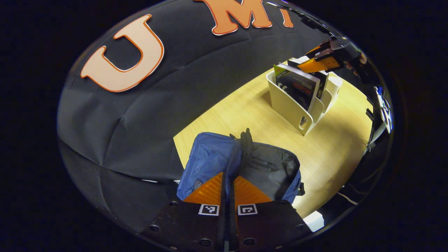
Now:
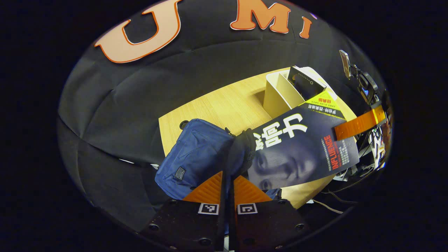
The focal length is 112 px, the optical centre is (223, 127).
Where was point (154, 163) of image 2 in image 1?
[177, 180]
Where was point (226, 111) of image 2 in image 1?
[237, 119]
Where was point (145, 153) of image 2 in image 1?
[166, 172]
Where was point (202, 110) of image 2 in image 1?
[213, 122]
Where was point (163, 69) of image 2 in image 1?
[164, 90]
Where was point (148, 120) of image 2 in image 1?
[163, 141]
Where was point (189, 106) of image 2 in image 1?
[200, 121]
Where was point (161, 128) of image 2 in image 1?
[177, 147]
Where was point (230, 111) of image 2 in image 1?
[240, 118]
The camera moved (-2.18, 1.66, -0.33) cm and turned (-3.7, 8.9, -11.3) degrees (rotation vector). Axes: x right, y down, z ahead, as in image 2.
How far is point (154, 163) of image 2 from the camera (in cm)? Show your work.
Same point in image 1: (177, 180)
Lens distortion: too large to triangulate
Depth ≈ 63.4 cm
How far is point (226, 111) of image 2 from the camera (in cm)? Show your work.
Same point in image 1: (237, 119)
Lens distortion: small
With the camera's turn undone = (237, 119) rotated by (3.7, -8.9, 11.3) degrees = (222, 113)
Parallax in x = 222 - 226 = -4 px, too small to triangulate
Depth ≈ 55.7 cm
